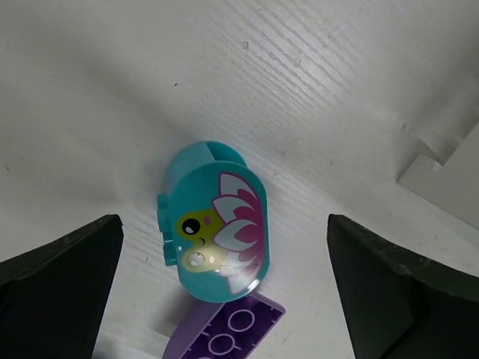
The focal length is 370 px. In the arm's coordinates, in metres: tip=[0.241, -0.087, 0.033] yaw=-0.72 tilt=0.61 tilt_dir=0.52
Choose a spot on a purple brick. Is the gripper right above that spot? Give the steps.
Purple brick: pixel (209, 345)
Spot straight below the gripper: (221, 222)
Gap right in the picture ≈ -0.006 m
Gap up in the picture ≈ -0.066 m
Picture right, in the arm's axes = (cos(yaw), sin(yaw)) = (cos(-0.72), sin(-0.72)) = (0.752, -0.659)
Picture up, in the arm's axes = (-sin(yaw), cos(yaw)) = (0.659, 0.752)
Move = gap right × picture right + gap up × picture up = -0.006 × (0.752, -0.659) + (-0.066) × (0.659, 0.752) = (-0.048, -0.046) m
Target = tip + move = (0.241, -0.087) + (-0.048, -0.046) = (0.193, -0.133) m
Distance to move = √((-0.048)² + (-0.046)²) = 0.066 m
Lined up (within 0.02 m)? 0.066 ≥ 0.02, so no
